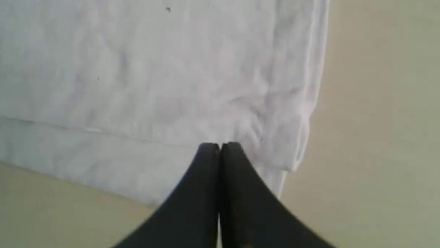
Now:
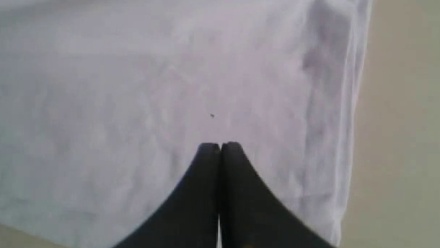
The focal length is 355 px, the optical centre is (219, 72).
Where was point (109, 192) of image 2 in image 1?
[48, 98]
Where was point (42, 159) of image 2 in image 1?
out of view
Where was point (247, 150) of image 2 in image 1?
[208, 46]
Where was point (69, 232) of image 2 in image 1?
[2, 143]
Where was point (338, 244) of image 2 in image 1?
[308, 144]
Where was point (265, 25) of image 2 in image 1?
out of view
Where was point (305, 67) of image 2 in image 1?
out of view
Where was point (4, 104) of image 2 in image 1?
out of view
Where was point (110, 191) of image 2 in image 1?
[50, 97]
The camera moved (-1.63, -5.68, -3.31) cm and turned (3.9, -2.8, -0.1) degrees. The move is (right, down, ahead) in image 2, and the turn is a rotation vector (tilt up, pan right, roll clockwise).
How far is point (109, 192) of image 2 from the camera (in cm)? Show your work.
In image 1: (48, 98)
Lens distortion: small
Corrected for the turn = (48, 98) rotated by (-3.9, 2.8, 0.1) degrees = (68, 121)
Disparity in y = 121 - 192 = -71 px
Pixels from centre = 121 - 72 = 49 px
Depth = (focal length * move down - pixels from centre * move ahead) / disparity = (355 * (-5.68) - 49 * (-3.31)) / (-71) = (-2016.4 - (-162.19)) / (-71) = -1854.21 / (-71) = 26.1 cm
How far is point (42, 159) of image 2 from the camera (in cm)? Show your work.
In image 1: out of view, so can't triangulate
Depth ~ 27.4 cm
